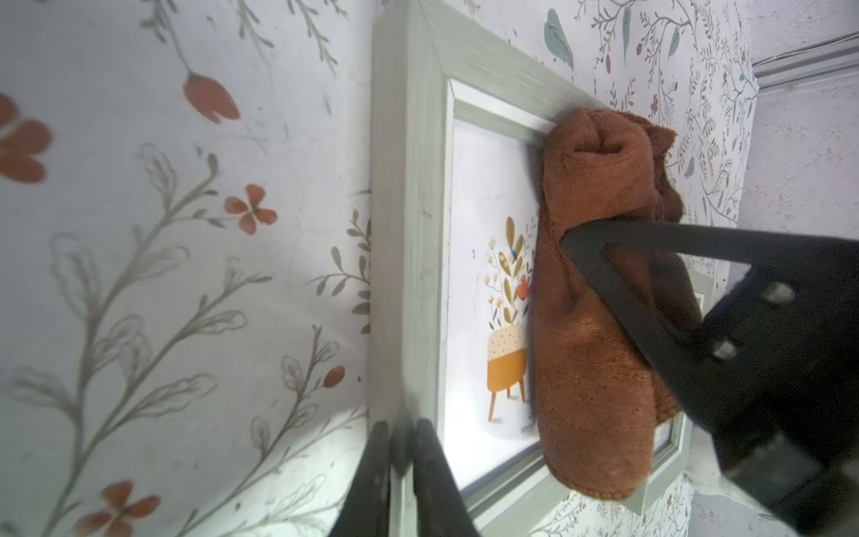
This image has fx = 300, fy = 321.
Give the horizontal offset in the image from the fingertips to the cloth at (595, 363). Right: 8.1 cm
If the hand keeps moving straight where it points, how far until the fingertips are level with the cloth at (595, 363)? 3.6 cm
